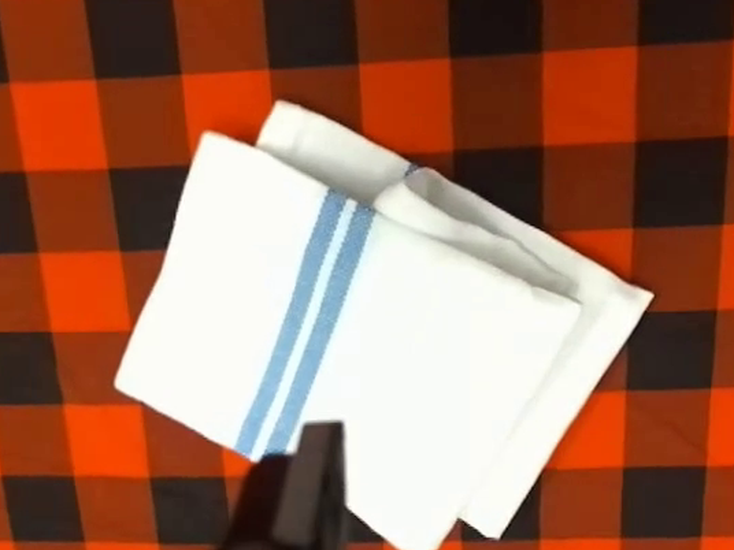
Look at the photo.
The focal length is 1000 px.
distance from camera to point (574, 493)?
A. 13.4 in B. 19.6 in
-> B.
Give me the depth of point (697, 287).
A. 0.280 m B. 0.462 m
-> B.
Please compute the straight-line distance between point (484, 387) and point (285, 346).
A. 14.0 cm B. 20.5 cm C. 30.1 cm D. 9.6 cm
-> D.
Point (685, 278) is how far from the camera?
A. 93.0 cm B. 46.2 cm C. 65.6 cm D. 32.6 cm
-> B.
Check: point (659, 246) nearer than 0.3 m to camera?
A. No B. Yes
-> A.
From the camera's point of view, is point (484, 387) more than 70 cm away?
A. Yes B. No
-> B.
